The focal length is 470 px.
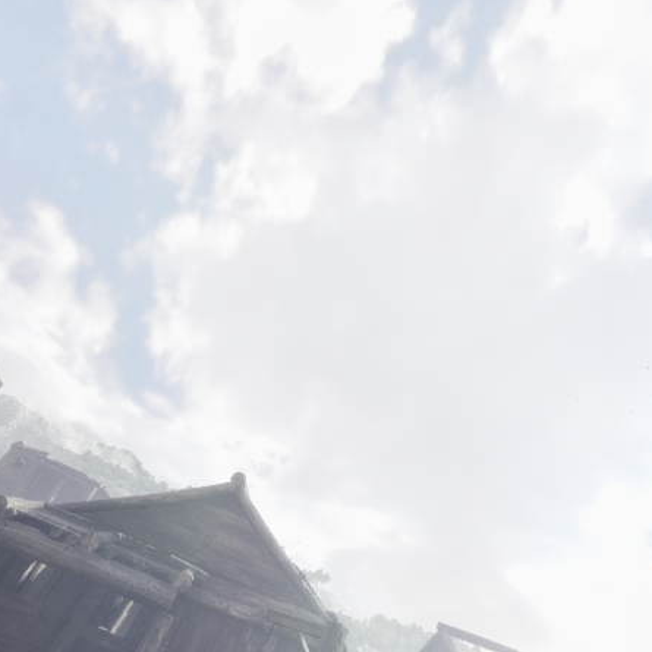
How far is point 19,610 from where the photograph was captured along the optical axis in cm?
1088

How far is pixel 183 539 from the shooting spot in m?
12.8

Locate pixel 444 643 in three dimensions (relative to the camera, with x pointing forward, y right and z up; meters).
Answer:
(21.30, 5.96, -15.97)

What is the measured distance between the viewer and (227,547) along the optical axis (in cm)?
1294

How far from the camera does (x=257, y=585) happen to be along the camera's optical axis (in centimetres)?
1258

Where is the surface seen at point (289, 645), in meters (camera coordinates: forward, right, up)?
(11.81, -0.98, -8.77)

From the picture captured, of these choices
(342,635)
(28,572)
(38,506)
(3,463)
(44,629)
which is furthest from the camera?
(3,463)

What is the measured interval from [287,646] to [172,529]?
179 inches

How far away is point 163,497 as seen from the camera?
1316 cm

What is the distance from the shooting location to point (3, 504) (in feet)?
34.2

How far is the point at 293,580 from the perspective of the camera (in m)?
12.7

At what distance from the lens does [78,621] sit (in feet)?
35.6

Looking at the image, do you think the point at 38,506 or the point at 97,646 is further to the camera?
the point at 38,506

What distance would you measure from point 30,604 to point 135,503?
10.6ft

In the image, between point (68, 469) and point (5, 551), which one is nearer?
point (5, 551)

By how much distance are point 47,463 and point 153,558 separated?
97.7 feet

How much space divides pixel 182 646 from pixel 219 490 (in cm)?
407

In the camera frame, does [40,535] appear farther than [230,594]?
No

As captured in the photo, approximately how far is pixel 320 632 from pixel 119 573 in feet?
18.1

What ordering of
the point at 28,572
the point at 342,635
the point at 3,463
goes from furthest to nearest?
the point at 3,463 → the point at 28,572 → the point at 342,635

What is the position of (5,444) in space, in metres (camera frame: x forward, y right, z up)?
(71.15, -48.28, -18.64)

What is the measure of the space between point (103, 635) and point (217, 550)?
10.8 feet

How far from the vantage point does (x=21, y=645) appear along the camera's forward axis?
1051 cm
